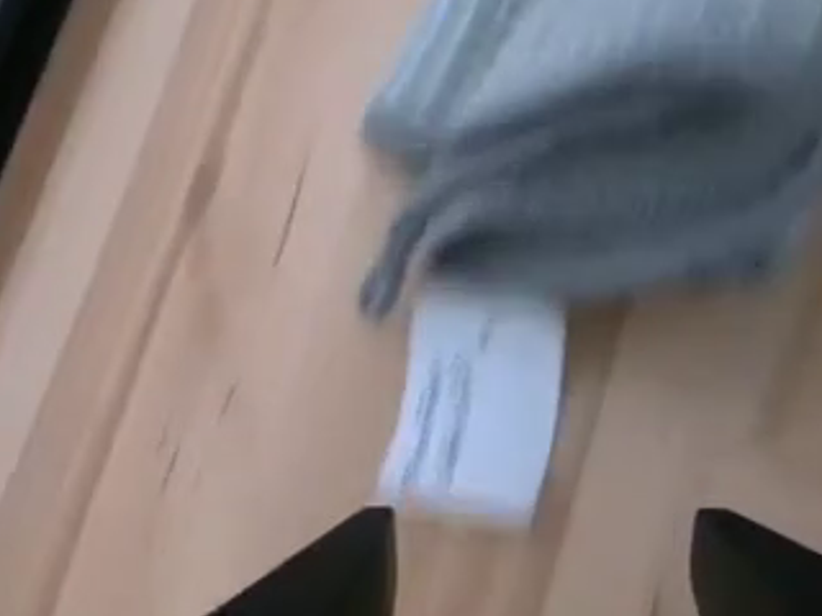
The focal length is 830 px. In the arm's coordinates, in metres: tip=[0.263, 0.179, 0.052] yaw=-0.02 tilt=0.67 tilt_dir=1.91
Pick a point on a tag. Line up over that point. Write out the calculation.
Tag: at (473, 401)
Spot straight below the gripper: (610, 584)
Error right in the image ≈ -0.028 m
Error up in the image ≈ 0.039 m
Image right, in the arm's axes = (cos(yaw), sin(yaw)) = (cos(-0.02), sin(-0.02)) = (1.000, -0.020)
Image up, in the arm's axes = (-sin(yaw), cos(yaw)) = (0.020, 1.000)
Move = error right × image right + error up × image up = -0.028 × (1.000, -0.020) + 0.039 × (0.020, 1.000) = (-0.027, 0.040) m
Target = tip + move = (0.263, 0.179) + (-0.027, 0.040) = (0.236, 0.219) m
Length of the move = √((-0.027)² + 0.040²) = 0.048 m
Lined up to begin with (within 0.02 m)? 0.048 ≥ 0.02, so no
